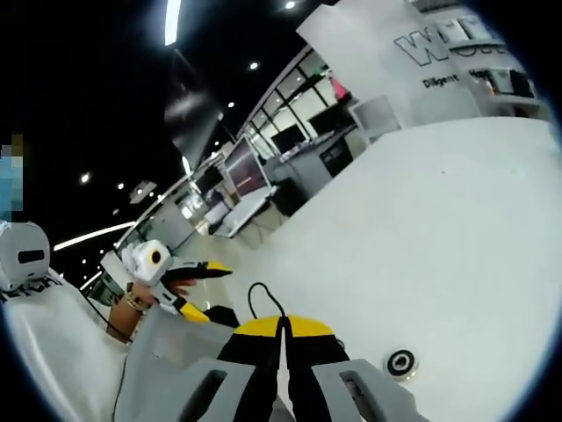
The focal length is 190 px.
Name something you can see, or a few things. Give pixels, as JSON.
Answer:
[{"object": "ring", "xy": [263, 303]}]

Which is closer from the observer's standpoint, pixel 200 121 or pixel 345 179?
pixel 200 121

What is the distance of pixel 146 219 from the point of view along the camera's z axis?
4522 mm

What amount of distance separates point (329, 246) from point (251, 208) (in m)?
0.354

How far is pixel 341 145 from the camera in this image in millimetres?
2153

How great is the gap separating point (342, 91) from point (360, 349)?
264.0 cm

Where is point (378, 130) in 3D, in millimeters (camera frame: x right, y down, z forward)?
(951, -940, 1493)

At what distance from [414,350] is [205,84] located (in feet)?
2.369

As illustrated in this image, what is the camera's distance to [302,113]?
11.884 ft

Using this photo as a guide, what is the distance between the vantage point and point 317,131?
3463 mm

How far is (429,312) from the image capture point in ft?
0.529

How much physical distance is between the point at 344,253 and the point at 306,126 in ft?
13.633

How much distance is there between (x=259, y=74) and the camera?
280.9 cm

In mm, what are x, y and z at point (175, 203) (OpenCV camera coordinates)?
(-3252, -650, 4894)

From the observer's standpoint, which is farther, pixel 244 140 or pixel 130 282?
pixel 244 140

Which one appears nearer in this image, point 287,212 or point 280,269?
point 280,269

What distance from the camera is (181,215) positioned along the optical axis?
5.020 metres

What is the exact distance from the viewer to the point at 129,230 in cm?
421.8
